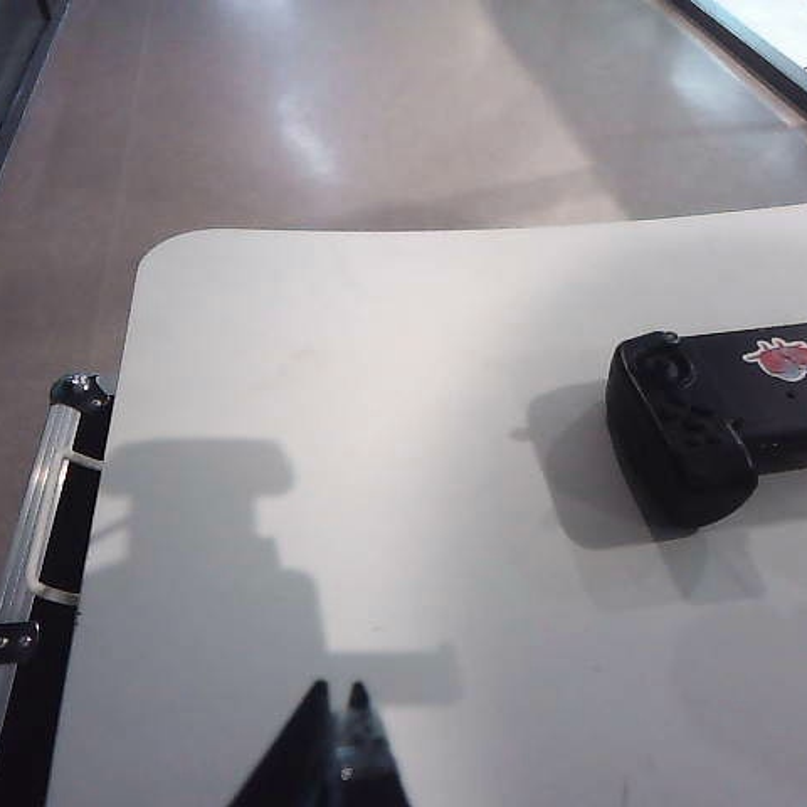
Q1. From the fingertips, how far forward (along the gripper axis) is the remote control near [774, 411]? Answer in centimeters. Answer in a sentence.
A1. I'd say 26.9cm.

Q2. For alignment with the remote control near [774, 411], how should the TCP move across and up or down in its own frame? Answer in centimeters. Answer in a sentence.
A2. The gripper should go 18.8cm to the right and 10.8cm down.

